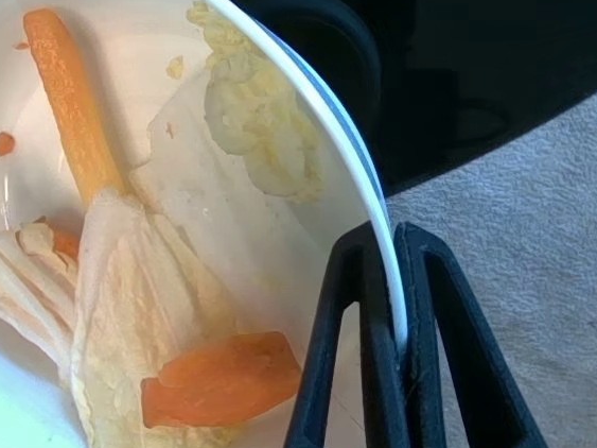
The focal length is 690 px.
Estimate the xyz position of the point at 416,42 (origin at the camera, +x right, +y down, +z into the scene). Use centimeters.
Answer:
(4.6, -7.0, 26.7)

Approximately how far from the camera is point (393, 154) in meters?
0.280

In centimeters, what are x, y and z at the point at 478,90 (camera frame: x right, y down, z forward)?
(7.1, -5.2, 26.9)

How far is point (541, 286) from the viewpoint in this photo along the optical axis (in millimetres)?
748

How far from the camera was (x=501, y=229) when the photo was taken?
0.735 metres

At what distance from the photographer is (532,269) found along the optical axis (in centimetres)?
74.4

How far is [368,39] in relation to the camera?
0.883 ft

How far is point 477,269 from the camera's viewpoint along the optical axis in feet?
2.468

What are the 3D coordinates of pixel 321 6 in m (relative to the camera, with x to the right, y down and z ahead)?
(0.009, -0.083, 0.267)

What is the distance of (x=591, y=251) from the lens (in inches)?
28.72

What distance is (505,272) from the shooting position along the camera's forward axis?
749mm

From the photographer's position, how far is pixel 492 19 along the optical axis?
26.1 cm
